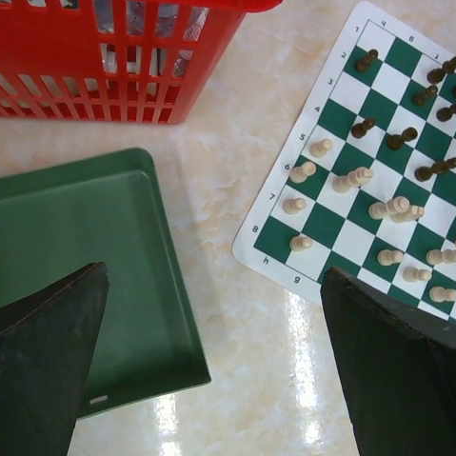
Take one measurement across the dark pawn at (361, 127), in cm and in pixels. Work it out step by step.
Real span ≈ 2.6 cm
Opposite edges: (353, 136), (372, 118)
Span in pixels = √((372 − 353)² + (136 − 118)²) = 26 px
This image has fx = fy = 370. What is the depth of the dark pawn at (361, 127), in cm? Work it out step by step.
Depth = focal length × real span / span in pixels = 370 × 2.6 / 26 = 37.0 cm
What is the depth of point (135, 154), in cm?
32.0
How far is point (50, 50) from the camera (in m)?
0.217
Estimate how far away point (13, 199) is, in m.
0.342
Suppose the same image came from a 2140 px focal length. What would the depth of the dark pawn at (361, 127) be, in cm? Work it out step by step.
Depth = focal length × real span / span in pixels = 2140 × 2.6 / 26 = 214.0 cm
